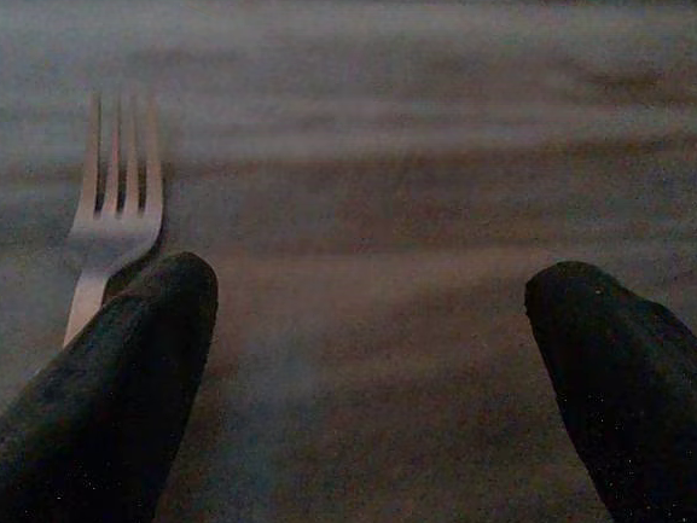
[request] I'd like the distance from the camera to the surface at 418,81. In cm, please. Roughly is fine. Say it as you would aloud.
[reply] Eighteen centimetres.
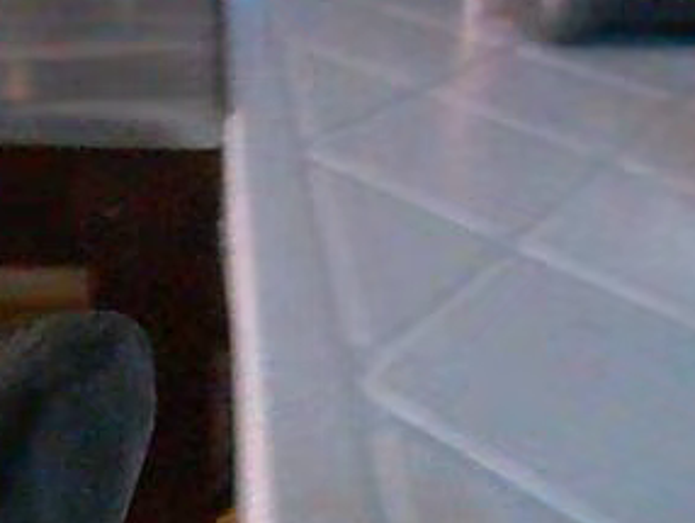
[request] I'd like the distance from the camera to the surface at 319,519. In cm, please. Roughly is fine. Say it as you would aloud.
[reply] Twenty-one centimetres.
